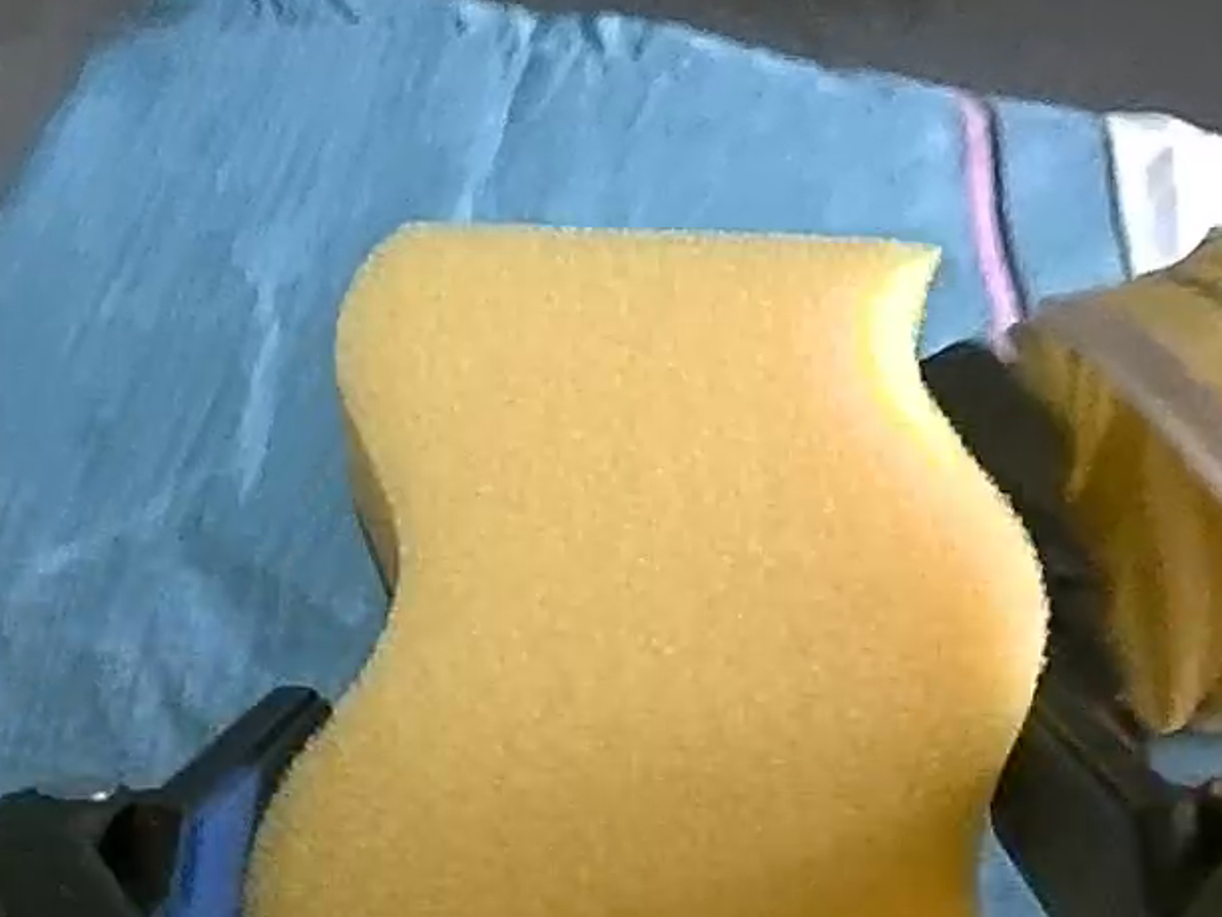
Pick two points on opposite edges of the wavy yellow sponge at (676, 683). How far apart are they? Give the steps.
Physical size ≈ 5.3 cm
Edge pixels: (351, 687), (1030, 680)
Apparent size = √((1030 - 351)² + (687 - 680)²) = 679 px
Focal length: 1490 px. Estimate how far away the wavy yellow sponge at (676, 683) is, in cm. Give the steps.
Depth = focal length × physical size / apparent size = 1490 × 5.3 / 679 = 11.6 cm
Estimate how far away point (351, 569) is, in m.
0.23
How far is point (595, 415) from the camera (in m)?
0.13
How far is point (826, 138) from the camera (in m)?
0.34
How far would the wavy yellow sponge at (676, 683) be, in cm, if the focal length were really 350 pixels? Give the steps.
Depth = focal length × physical size / apparent size = 350 × 5.3 / 679 = 2.7 cm
